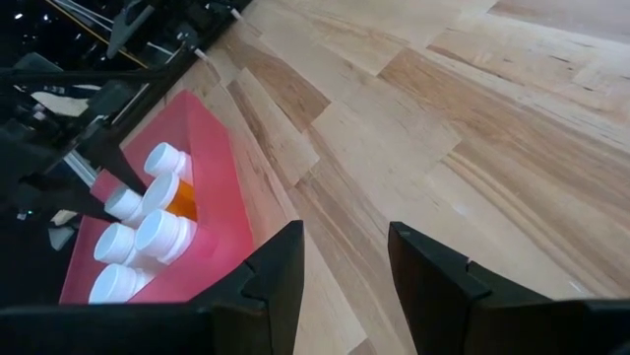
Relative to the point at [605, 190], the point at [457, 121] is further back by 69 millimetres.
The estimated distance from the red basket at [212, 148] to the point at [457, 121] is 240 millimetres.
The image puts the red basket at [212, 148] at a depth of 337 millimetres.
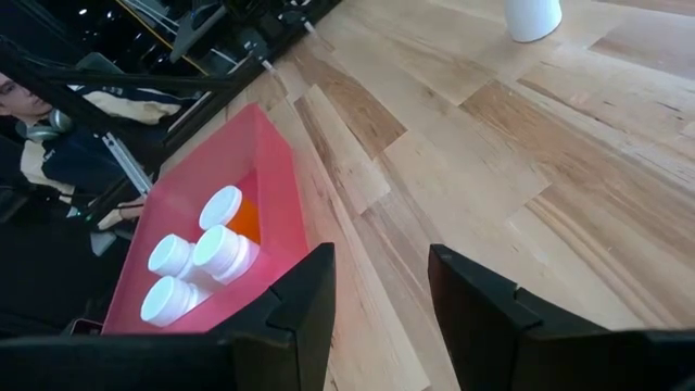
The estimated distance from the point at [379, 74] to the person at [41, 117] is 1554 millimetres.
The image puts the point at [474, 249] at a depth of 225 millimetres.
